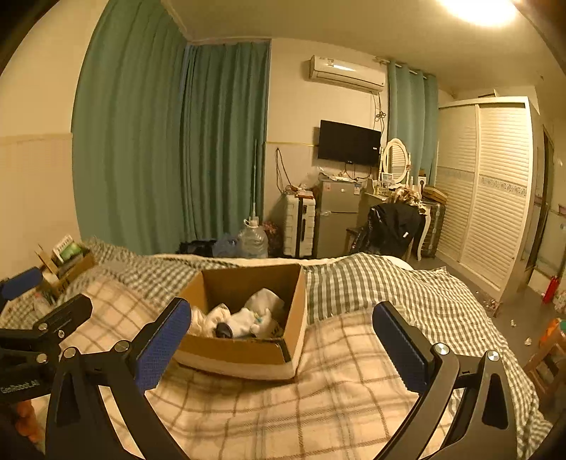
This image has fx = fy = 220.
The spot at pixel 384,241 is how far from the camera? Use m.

That's 1.39 metres.

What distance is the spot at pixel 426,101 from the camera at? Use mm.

Around 2020 millimetres.

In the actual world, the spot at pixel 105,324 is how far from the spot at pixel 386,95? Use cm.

Close to 309 centimetres.

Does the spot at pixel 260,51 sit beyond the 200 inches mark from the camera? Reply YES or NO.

NO.

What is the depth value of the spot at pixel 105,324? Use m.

0.28 metres, roughly.

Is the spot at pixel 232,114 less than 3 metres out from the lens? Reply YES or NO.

YES.

